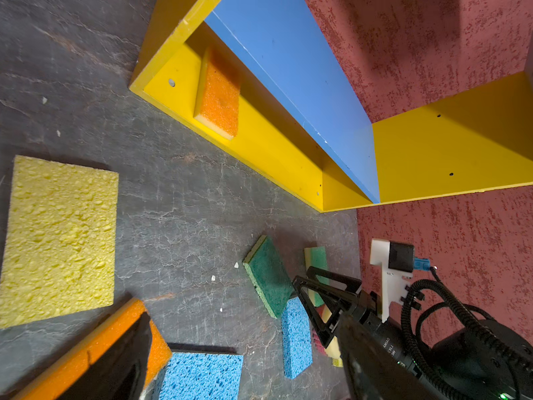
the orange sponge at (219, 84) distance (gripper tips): 0.326 m
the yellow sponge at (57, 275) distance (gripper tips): 0.177 m
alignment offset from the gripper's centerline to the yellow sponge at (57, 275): left 0.152 m and down 0.048 m
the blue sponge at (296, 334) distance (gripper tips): 0.383 m
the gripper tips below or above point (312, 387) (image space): above
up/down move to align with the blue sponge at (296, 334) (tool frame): down 0.308 m
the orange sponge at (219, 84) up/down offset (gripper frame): up 0.080 m
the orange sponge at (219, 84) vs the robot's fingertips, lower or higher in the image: higher
